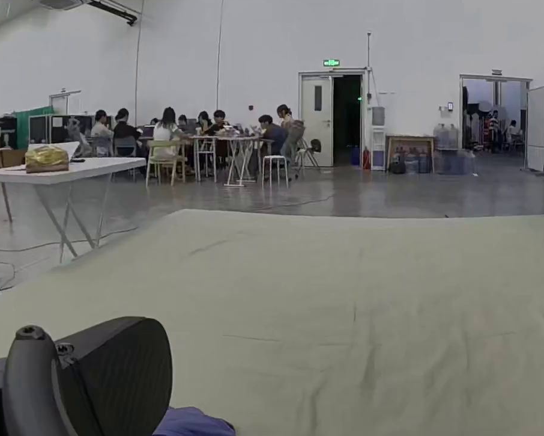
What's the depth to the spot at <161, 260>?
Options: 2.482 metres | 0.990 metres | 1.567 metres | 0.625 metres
0.990 metres

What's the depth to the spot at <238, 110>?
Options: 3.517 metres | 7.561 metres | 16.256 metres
7.561 metres

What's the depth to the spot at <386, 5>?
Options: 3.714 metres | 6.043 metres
6.043 metres

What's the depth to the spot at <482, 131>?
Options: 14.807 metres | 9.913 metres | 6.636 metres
6.636 metres

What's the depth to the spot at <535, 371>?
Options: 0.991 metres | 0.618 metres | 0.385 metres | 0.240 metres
0.385 metres

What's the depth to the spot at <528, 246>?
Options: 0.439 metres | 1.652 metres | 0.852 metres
0.852 metres

